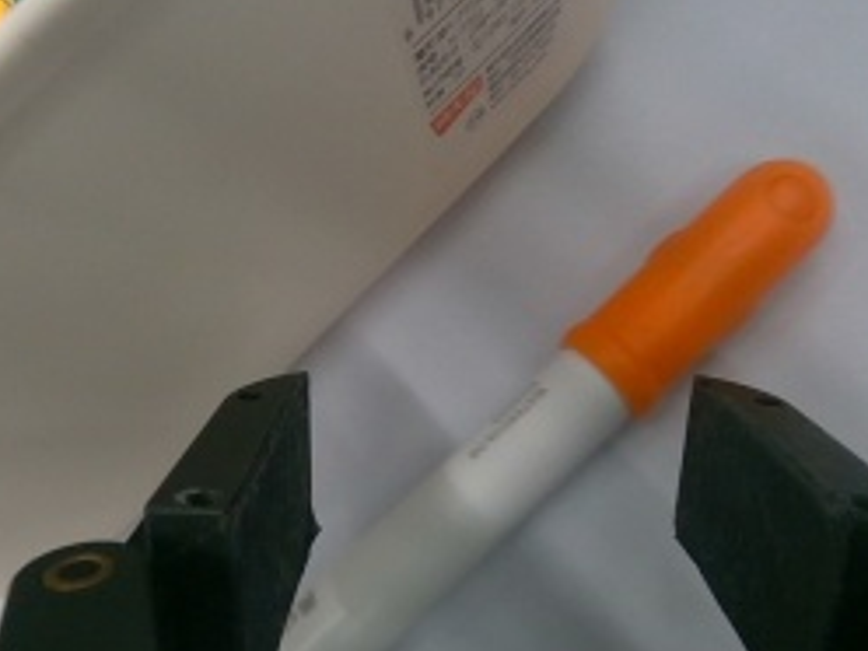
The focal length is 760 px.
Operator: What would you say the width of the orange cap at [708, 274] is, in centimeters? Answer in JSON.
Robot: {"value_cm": 1.7}
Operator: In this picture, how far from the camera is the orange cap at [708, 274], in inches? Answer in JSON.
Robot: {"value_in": 4.6}
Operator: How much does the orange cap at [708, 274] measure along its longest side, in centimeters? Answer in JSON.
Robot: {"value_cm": 4.7}
